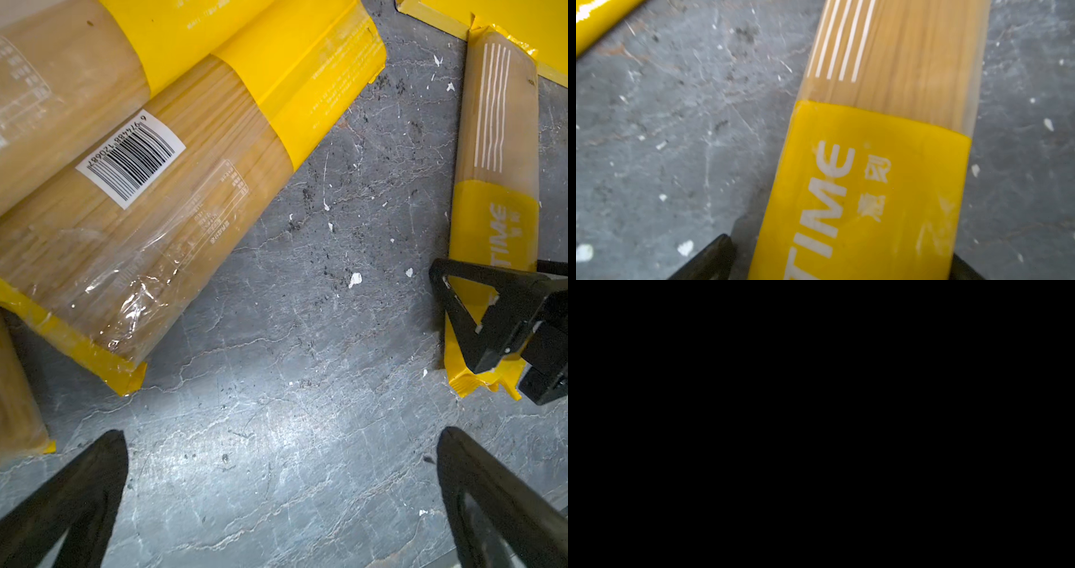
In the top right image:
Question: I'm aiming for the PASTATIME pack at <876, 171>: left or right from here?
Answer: right

